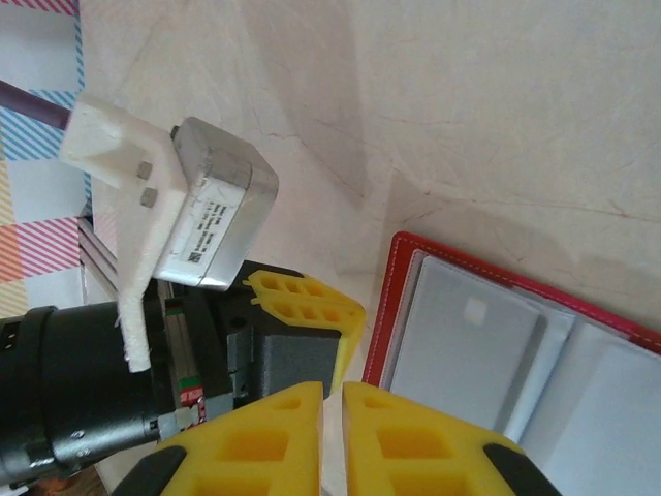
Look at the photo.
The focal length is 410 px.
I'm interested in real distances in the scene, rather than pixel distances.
* **the spot at pixel (x=516, y=92) ↔ the spot at pixel (x=166, y=123) distance:** 29.3 cm
* **the spot at pixel (x=183, y=161) distance from lens:** 11.4 cm
* **distance from the spot at pixel (x=442, y=107) to the spot at pixel (x=183, y=161):** 11.7 cm
